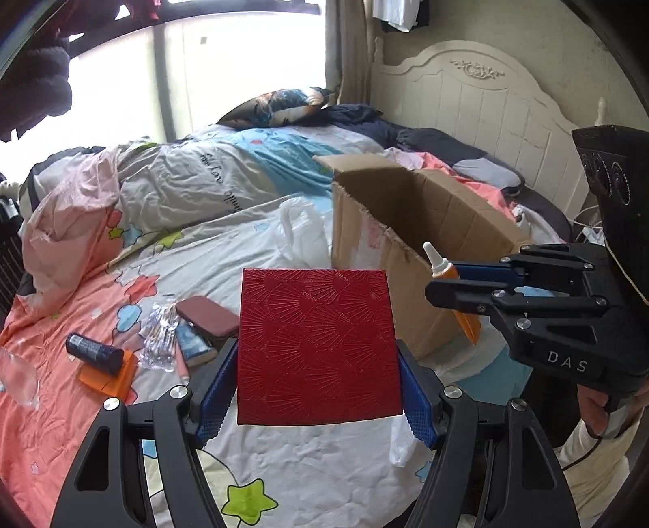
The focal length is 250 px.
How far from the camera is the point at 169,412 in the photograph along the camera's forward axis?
0.201 ft

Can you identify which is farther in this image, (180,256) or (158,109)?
(158,109)

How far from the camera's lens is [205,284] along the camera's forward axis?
0.402 metres

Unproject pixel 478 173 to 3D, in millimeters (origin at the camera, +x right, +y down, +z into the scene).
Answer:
(648, -417, 773)

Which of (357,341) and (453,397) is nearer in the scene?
(453,397)

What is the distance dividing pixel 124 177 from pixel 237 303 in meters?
0.475

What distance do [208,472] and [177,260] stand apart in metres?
0.394

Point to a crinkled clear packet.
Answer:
(158, 337)

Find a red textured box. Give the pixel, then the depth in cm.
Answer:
[316, 345], 9.5 cm

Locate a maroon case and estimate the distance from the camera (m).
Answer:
[207, 317], 0.326 m

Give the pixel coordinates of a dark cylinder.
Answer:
(95, 353)

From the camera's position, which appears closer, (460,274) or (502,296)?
(502,296)

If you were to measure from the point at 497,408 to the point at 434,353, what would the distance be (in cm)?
27.0

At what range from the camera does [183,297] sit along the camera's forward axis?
380 millimetres

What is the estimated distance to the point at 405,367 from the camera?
3.57 inches

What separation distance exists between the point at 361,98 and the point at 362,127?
900 millimetres

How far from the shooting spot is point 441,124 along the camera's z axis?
1.096 m

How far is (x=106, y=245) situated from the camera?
0.430 meters

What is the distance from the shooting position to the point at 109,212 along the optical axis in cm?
43.0

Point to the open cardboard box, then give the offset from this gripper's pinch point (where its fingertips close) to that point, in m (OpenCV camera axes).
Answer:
(406, 228), offset (0.178, -0.133, 0.328)

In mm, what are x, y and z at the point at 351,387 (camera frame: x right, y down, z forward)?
(14, 42, 90)

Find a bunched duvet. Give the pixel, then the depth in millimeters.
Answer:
(183, 183), 502 millimeters

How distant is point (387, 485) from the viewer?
0.196m
